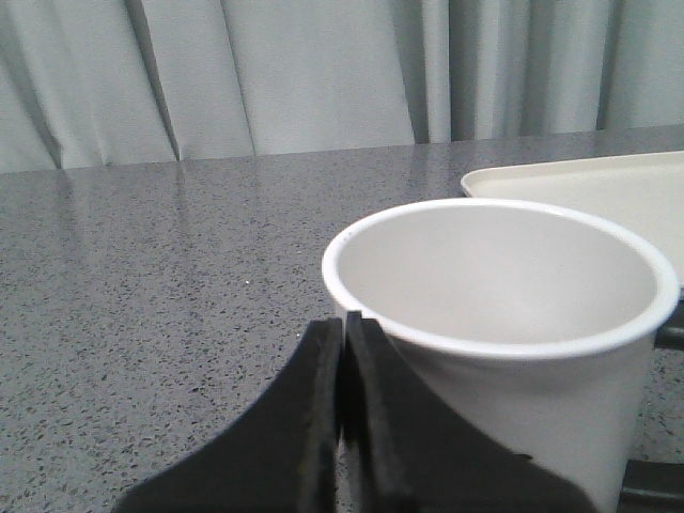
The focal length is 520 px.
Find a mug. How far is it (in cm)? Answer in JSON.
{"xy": [526, 309], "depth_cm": 18.1}
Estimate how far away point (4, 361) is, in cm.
26.9
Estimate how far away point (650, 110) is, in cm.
62.6
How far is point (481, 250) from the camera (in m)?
0.187
